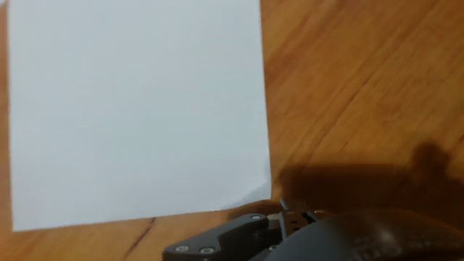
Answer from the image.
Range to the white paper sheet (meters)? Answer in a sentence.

From where the picture was taken, the white paper sheet is about 0.272 m away.

